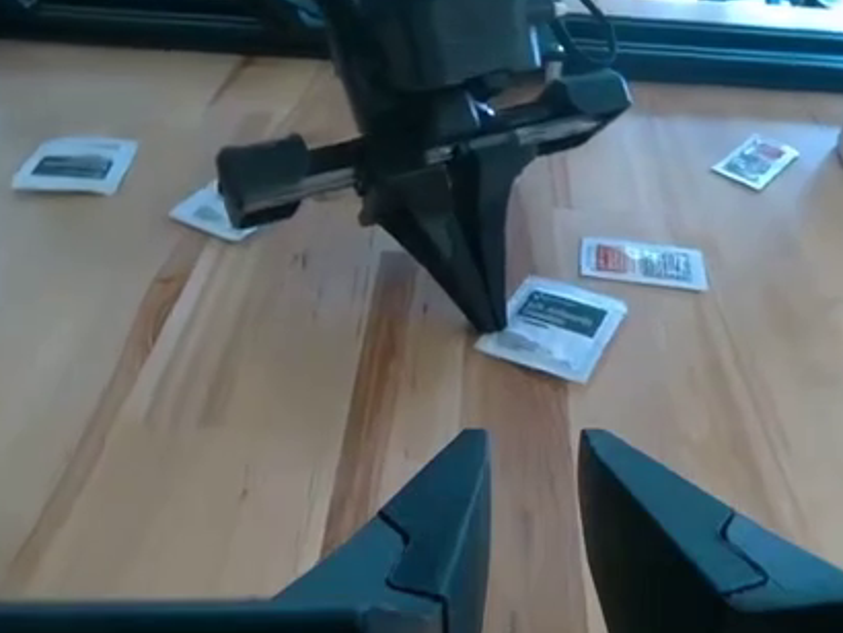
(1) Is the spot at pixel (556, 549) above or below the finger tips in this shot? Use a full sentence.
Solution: In the shot, the spot at pixel (556, 549) is below the finger tips.
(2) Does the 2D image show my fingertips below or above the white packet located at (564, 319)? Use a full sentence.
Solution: In the 2D image, the fingertips are below the white packet located at (564, 319).
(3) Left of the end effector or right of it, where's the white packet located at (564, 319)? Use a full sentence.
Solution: With the gripper as reference, the white packet located at (564, 319) sits to the right.
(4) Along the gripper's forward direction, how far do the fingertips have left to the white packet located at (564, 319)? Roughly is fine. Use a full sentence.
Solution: The forward distance from the fingertips along the gripper's axis to the white packet located at (564, 319) is 19 centimetres.
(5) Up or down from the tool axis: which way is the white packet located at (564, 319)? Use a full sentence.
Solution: For pointing at the white packet located at (564, 319), the required vertical shift in the gripper frame is down.
